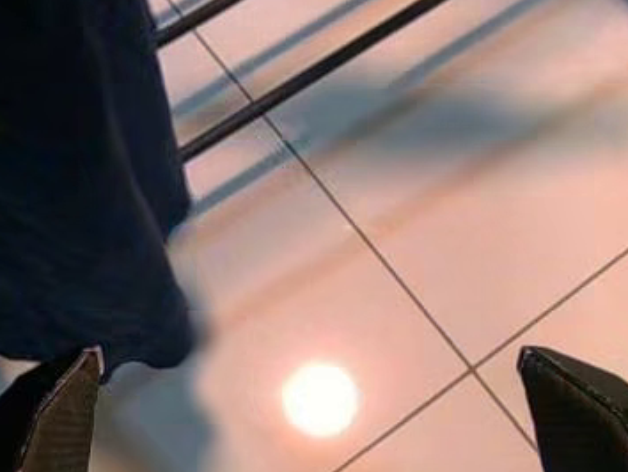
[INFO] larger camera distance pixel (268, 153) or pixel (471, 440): pixel (268, 153)
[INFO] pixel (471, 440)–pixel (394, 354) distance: 10.4cm
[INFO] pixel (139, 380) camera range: 66.5cm
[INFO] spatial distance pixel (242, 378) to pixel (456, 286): 22.7cm
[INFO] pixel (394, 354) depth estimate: 68.8cm
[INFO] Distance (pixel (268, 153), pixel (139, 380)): 26.6cm
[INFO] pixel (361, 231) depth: 72.8cm
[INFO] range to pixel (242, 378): 67.2cm
